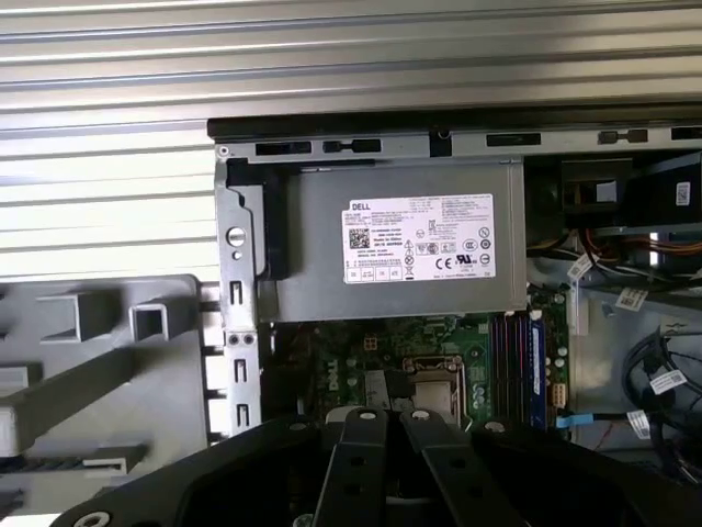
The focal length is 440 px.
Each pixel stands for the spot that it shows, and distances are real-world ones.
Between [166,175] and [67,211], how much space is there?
0.093 metres

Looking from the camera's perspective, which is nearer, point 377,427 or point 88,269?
point 377,427

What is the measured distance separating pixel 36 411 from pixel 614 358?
44.6cm

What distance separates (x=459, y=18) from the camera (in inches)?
14.17

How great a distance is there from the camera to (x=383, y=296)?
224 millimetres

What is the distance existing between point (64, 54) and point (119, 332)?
24.2cm

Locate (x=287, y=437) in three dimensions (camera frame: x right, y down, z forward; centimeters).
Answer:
(-1.6, 4.2, 10.9)

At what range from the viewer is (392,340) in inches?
14.53

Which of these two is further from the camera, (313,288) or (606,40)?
(606,40)

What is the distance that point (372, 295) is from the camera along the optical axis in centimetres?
22.4

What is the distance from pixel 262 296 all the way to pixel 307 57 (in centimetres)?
24.0

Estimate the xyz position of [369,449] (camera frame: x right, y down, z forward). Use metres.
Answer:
(0.004, 0.042, 0.100)

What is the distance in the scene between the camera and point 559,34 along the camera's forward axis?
1.181ft

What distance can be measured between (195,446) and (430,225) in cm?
29.8

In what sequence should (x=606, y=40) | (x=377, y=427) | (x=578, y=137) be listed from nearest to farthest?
(x=377, y=427)
(x=578, y=137)
(x=606, y=40)

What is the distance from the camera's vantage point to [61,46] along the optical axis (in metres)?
0.366

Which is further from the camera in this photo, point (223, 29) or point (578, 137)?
point (223, 29)

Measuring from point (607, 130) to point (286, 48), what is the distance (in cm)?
26.4

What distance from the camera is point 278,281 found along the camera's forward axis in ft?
0.731

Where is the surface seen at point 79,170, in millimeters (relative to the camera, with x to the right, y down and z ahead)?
(-236, -85, 373)

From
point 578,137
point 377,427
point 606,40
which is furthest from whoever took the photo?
point 606,40

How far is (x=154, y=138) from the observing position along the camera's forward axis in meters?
0.370

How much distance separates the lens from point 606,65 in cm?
36.1
